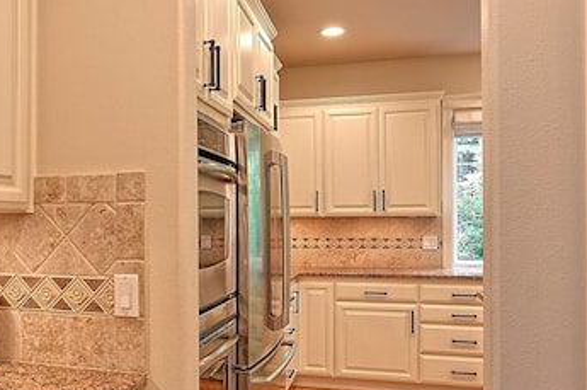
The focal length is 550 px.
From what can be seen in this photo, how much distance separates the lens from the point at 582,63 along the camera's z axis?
1373mm

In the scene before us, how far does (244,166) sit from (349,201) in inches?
98.8

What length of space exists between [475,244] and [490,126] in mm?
3794

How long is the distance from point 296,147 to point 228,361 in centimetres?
283

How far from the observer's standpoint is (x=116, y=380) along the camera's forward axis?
1.39 meters

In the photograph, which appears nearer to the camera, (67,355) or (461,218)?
(67,355)

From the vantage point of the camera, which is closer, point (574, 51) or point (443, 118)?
point (574, 51)

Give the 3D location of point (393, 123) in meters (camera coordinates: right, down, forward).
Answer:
(0.77, -0.56, 4.67)

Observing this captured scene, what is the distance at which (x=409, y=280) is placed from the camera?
13.9ft

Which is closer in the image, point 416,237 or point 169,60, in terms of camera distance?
point 169,60

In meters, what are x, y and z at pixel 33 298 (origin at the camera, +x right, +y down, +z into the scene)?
(-0.76, 0.30, 1.48)

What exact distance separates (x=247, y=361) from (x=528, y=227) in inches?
51.1

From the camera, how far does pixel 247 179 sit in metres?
2.31

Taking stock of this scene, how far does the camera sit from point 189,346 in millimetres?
1482

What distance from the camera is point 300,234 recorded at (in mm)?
5033

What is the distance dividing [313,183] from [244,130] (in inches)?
96.4

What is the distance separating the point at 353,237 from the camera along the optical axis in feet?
16.3

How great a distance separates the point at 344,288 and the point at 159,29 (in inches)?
124

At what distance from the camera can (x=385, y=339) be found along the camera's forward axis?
4.26 metres

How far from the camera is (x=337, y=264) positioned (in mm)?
4979

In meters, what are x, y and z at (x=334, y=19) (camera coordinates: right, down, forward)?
(0.25, -1.19, 3.94)
